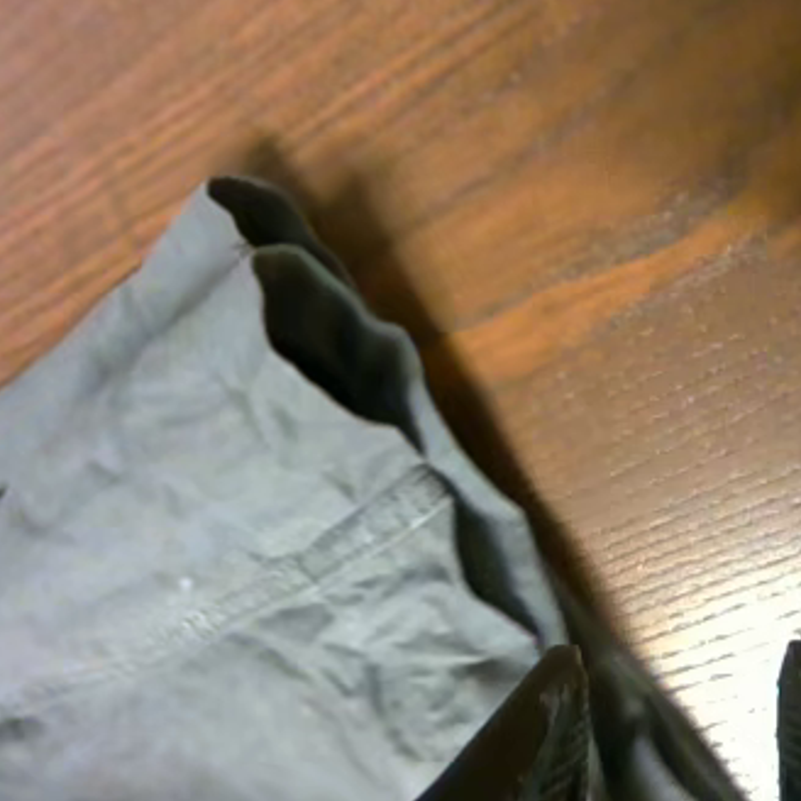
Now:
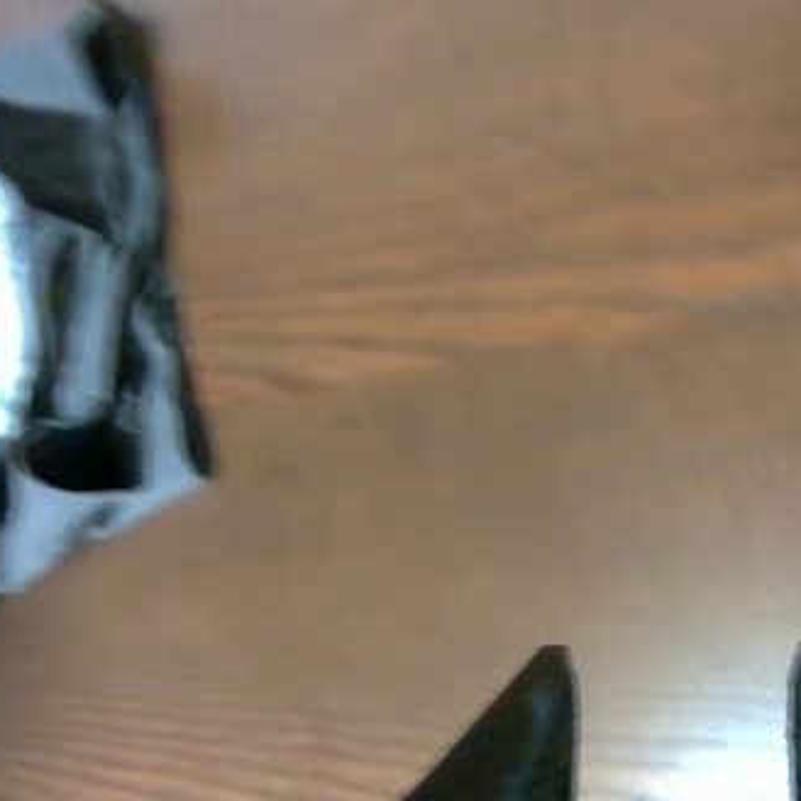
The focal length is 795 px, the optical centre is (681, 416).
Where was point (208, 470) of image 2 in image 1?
out of view
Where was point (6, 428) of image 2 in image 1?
out of view
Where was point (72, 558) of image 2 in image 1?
out of view
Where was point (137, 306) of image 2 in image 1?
out of view
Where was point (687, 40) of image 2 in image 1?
[179, 101]
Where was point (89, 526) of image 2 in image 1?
out of view
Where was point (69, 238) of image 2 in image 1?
out of view
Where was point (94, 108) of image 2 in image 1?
out of view
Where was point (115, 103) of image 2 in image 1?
out of view
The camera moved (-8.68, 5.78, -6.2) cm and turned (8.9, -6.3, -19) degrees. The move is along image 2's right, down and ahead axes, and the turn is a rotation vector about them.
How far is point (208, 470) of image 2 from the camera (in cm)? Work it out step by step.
Match in image 1: out of view, so can't triangulate
Depth by eye ≈ 36.9 cm
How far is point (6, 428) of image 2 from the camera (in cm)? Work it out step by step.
Match in image 1: out of view, so can't triangulate
Depth by eye ≈ 35.6 cm
